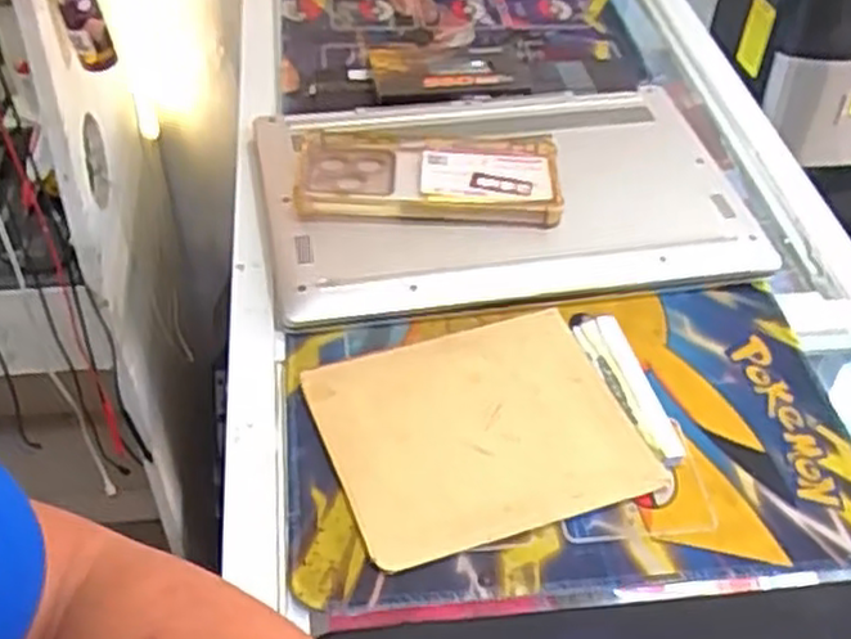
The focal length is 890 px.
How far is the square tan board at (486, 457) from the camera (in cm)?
46.6
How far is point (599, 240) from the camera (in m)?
0.579
